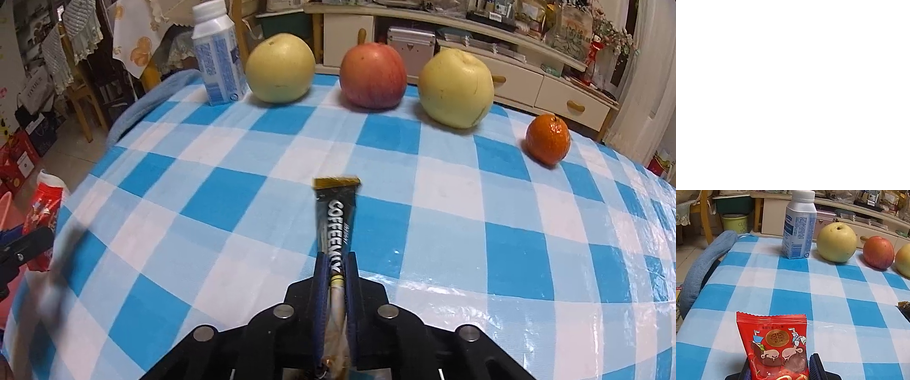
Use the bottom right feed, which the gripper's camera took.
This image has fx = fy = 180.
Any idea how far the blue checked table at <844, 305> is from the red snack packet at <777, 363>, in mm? 178 millimetres
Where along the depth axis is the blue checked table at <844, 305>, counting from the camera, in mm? 255 millimetres
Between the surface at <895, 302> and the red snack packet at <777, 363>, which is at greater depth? the surface at <895, 302>
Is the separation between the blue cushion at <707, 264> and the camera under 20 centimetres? nope
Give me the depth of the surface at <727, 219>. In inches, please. 52 inches
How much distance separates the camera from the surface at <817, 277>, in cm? 30 centimetres
